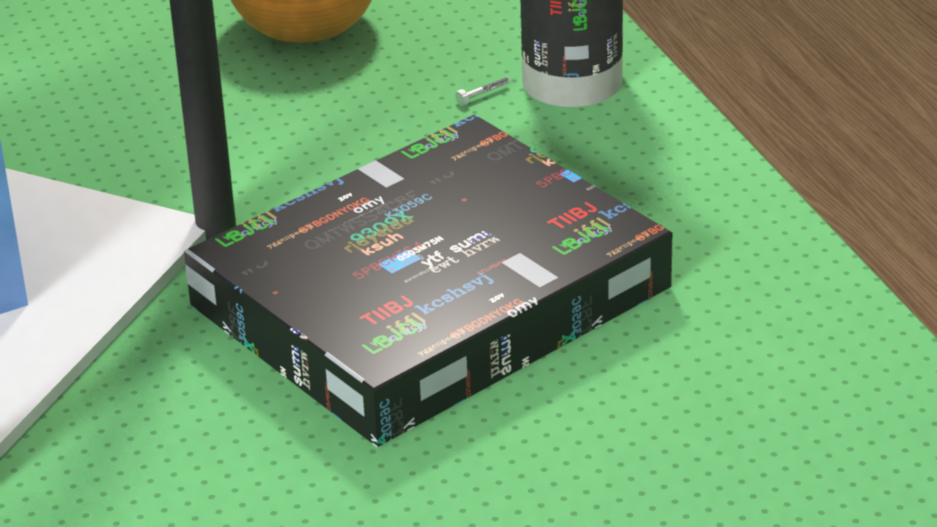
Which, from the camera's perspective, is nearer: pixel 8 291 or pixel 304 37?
pixel 8 291

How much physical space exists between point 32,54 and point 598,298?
0.336 meters

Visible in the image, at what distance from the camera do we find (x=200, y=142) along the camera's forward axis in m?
0.974

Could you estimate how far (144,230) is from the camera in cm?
100.1

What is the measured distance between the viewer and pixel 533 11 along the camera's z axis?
41.79 inches

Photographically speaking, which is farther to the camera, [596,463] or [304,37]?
[304,37]

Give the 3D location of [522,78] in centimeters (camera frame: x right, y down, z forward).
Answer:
(2.4, -8.3, 109.9)

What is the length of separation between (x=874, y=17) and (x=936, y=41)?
71 mm

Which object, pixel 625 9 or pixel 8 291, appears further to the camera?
pixel 625 9

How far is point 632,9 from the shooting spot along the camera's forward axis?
2.399m

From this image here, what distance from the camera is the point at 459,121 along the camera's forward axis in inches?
42.27

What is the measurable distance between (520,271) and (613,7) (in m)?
0.178

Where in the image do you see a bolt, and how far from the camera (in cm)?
[465, 96], 107.9 cm

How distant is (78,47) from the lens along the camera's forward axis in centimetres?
113.7

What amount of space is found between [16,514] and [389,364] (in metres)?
0.142

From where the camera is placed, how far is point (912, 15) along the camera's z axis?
2372 mm

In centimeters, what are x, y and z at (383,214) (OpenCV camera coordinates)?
(-3.3, -1.9, 96.6)

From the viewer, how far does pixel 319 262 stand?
3.086 feet
